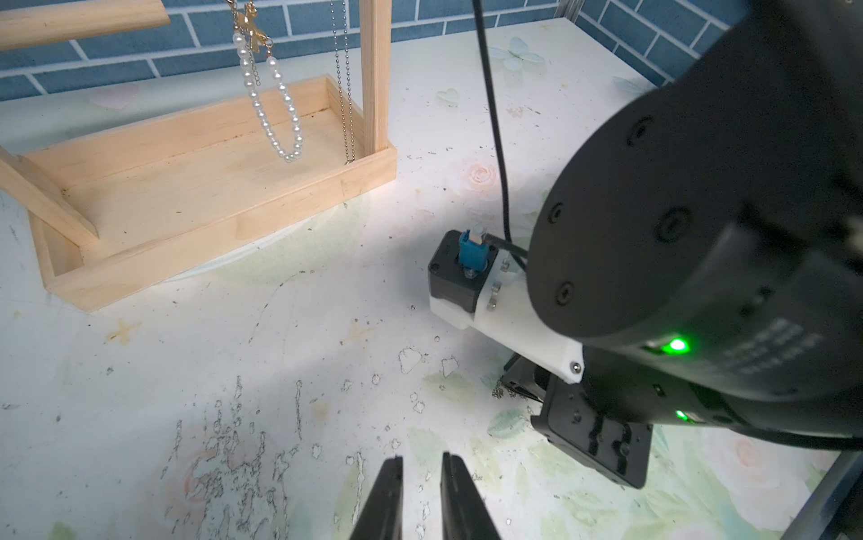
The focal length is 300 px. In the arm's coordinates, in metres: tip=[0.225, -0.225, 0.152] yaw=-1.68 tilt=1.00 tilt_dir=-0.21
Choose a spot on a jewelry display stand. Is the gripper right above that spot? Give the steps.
Jewelry display stand: at (145, 197)
Spot straight below the gripper: (392, 470)
Offset right in the image ≈ -0.249 m
Offset up in the image ≈ 0.219 m
Image right, in the arm's axes = (cos(yaw), sin(yaw)) = (cos(-1.68), sin(-1.68)) = (-0.109, -0.994)
Image up, in the arm's axes = (-sin(yaw), cos(yaw)) = (0.994, -0.109)
Move = offset right × image right + offset up × image up = -0.249 × (-0.109, -0.994) + 0.219 × (0.994, -0.109) = (0.245, 0.224) m
Goal = tip + move = (0.225, -0.225) + (0.245, 0.224) = (0.470, -0.001) m
Length of the move = √(0.245² + 0.224²) = 0.332 m
Lined up (within 0.02 m)? 0.332 ≥ 0.02, so no
